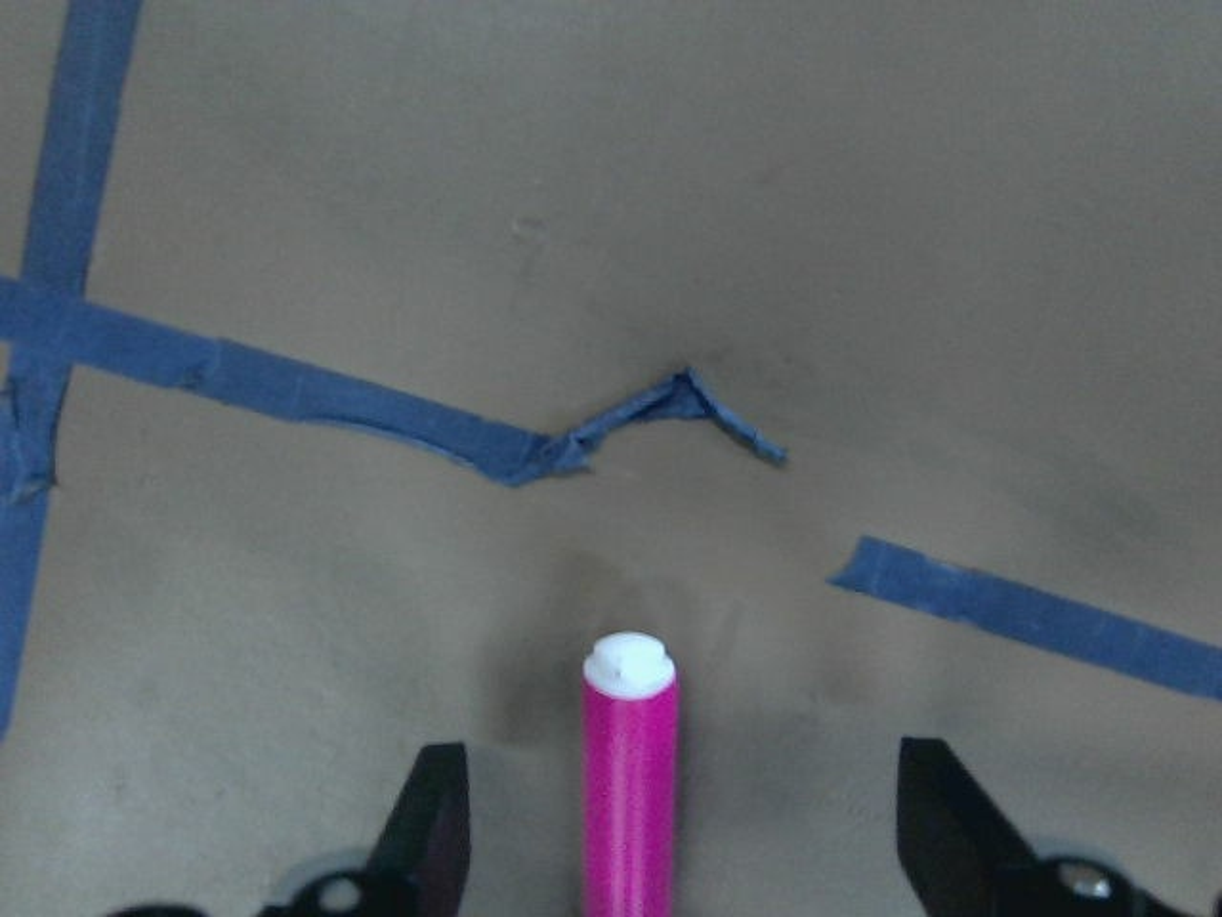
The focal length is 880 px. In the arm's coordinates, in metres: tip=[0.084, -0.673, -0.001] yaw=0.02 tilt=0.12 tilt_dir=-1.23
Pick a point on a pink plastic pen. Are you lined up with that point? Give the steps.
Pink plastic pen: at (631, 692)
Where the gripper would land: (681, 784)
Error right in the image ~ -0.009 m
Error up in the image ~ 0.025 m
Image right, in the arm's axes = (cos(yaw), sin(yaw)) = (cos(0.02), sin(0.02)) = (1.000, 0.020)
Image up, in the arm's axes = (-sin(yaw), cos(yaw)) = (-0.020, 1.000)
Move = error right * image right + error up * image up = -0.009 * (1.000, 0.020) + 0.025 * (-0.020, 1.000) = (-0.009, 0.025) m
New position = tip + move = (0.084, -0.673) + (-0.009, 0.025) = (0.075, -0.648) m
Length of the move = sqrt((-0.009)**2 + 0.025**2) = 0.027 m
Lined up (within 0.02 m)? 0.027 >= 0.02, so no
